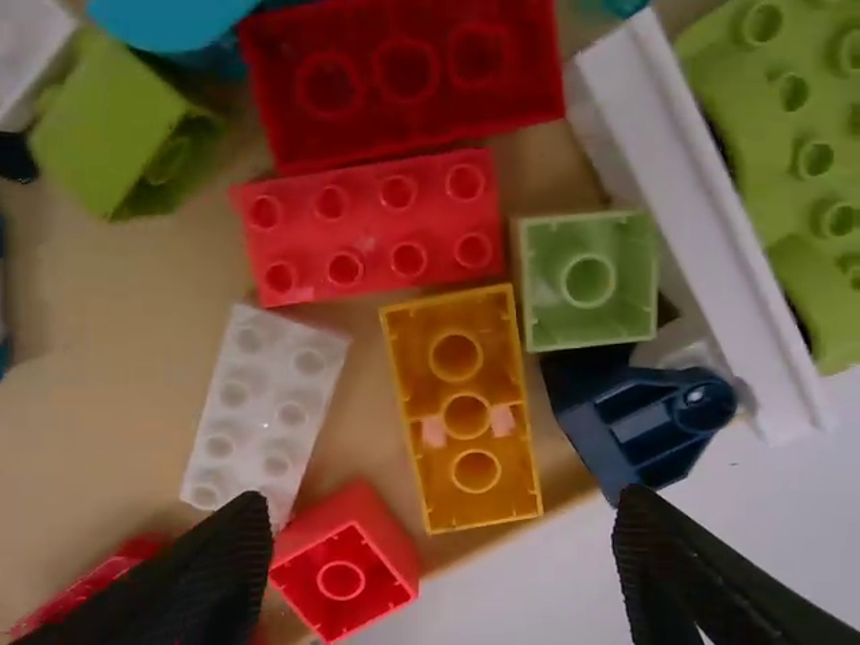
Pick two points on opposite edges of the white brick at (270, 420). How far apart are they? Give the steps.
Actual size ≈ 3.2 cm
Opposite edges: (205, 400), (317, 436)
Apparent size = √((317 - 205)² + (436 - 400)²) = 118 px
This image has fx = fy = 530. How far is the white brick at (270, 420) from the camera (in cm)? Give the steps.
Depth = focal length · actual size / apparent size = 530 · 3.2 / 118 = 14.4 cm
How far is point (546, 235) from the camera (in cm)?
12.2
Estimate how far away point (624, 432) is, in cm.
12.7
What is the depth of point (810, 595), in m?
0.18
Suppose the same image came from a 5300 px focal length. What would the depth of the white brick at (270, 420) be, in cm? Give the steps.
Depth = focal length · actual size / apparent size = 5300 · 3.2 / 118 = 143.7 cm
